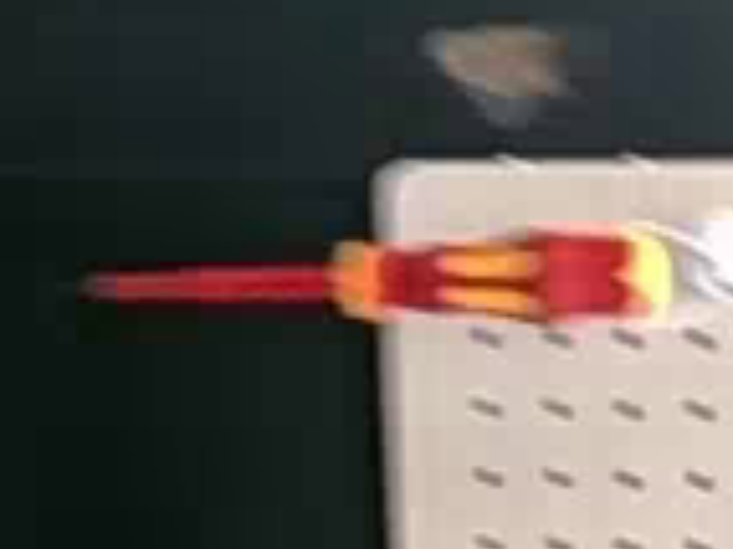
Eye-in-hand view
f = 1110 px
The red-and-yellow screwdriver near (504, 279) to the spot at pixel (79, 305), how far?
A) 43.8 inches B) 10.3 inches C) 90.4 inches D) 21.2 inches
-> B)
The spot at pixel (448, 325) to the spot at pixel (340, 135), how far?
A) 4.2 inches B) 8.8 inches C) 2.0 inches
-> A)
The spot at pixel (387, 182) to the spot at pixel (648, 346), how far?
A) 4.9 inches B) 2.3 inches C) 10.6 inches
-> A)
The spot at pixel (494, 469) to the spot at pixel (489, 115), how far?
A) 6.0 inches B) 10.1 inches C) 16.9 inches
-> A)
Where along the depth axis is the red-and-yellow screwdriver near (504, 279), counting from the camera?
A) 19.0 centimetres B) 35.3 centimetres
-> B)
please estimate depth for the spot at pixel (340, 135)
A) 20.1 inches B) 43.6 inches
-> A)
